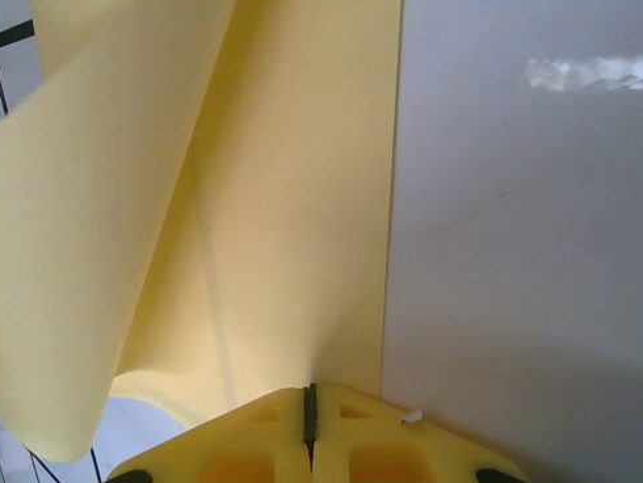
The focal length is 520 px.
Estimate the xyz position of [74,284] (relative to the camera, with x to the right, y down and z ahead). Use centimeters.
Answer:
(-4.3, 0.7, 8.8)

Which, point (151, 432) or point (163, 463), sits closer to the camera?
point (163, 463)

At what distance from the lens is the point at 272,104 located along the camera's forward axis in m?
0.081

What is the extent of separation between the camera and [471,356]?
0.233 feet

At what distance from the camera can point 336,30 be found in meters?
0.069

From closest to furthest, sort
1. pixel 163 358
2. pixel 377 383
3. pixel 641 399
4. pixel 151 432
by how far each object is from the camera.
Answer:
pixel 641 399
pixel 377 383
pixel 163 358
pixel 151 432

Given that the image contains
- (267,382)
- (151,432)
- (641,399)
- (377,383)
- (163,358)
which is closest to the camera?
(641,399)

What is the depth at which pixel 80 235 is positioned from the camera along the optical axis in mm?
83

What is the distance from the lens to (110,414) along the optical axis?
0.571 feet

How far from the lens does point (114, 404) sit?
169mm

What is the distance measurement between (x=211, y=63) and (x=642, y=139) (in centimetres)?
6.0

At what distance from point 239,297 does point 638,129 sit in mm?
73

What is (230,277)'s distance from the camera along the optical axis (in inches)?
4.05

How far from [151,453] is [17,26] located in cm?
12.7

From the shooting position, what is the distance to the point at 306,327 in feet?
0.301

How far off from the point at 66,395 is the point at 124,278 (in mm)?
30

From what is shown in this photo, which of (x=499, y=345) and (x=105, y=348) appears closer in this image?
(x=499, y=345)

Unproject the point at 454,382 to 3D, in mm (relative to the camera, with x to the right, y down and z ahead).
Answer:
(19, 20, 74)

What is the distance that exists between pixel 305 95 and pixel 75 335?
0.200ft

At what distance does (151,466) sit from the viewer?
0.065 meters

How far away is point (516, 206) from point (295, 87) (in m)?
0.036

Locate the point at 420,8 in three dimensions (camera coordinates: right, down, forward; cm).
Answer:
(1.2, -2.8, 6.1)

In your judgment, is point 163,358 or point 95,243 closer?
point 95,243
